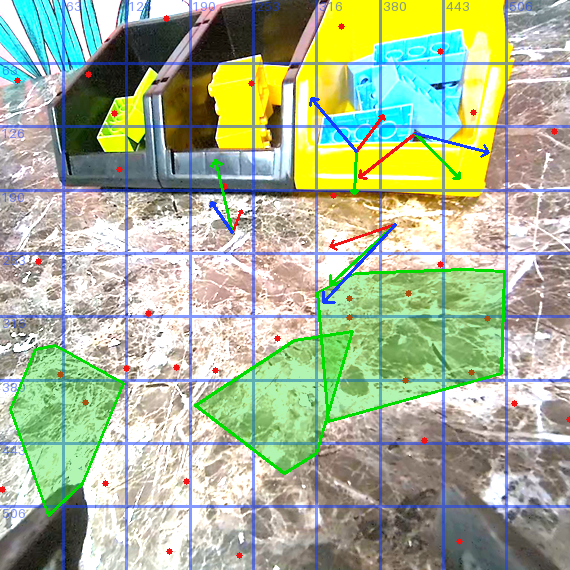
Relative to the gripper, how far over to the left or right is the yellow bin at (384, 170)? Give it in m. 0.085m to the right
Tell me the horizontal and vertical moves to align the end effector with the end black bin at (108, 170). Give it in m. 0.133m to the left, then 0.033m up
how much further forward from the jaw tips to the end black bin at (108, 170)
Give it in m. 0.284m
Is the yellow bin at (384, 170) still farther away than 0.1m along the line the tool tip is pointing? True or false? True
